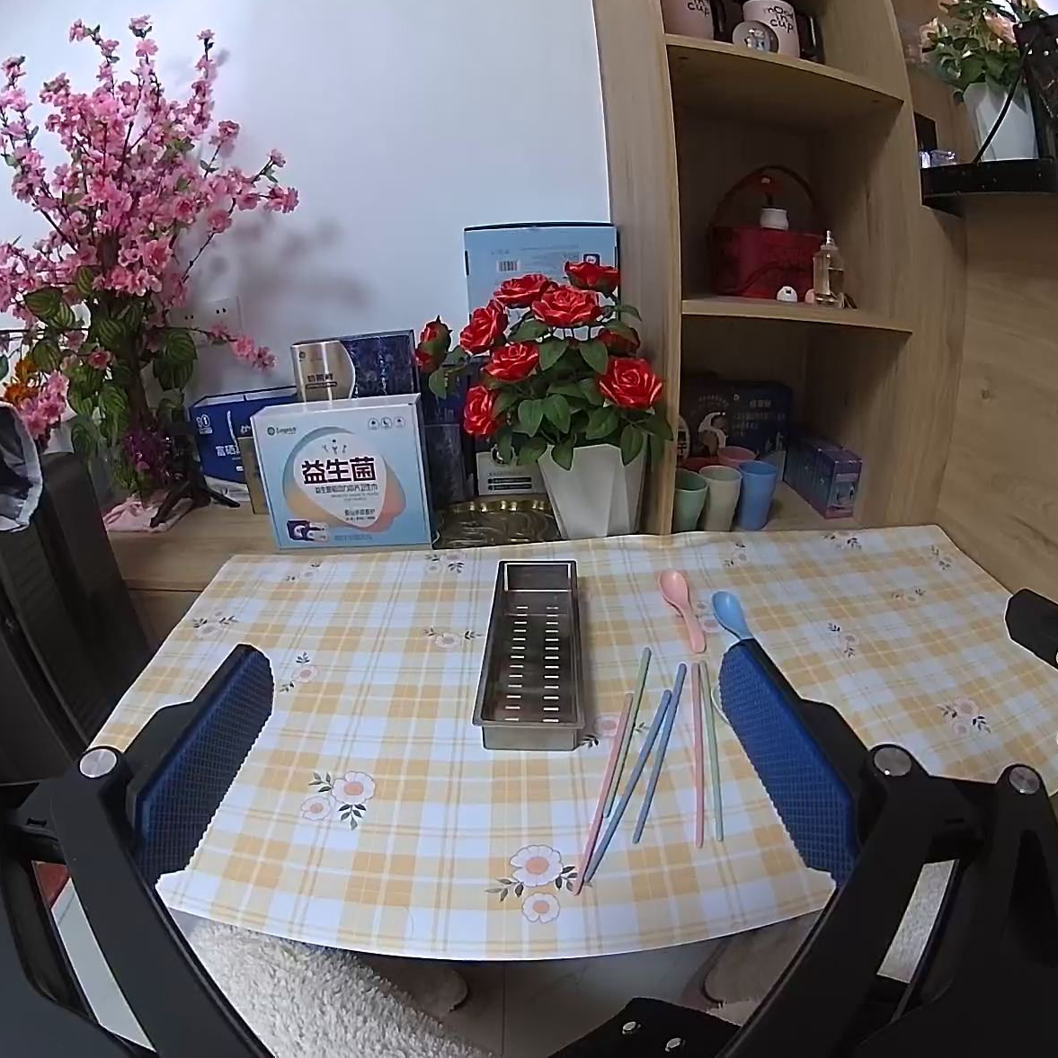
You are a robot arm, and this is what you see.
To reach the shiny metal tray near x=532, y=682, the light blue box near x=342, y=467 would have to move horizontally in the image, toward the right.
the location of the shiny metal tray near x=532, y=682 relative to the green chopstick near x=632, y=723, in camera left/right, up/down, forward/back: 91 millimeters left, 30 millimeters up and 44 millimeters forward
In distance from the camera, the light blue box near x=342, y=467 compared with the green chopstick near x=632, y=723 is farther.
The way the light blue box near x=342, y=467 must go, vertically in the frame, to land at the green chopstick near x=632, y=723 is down.
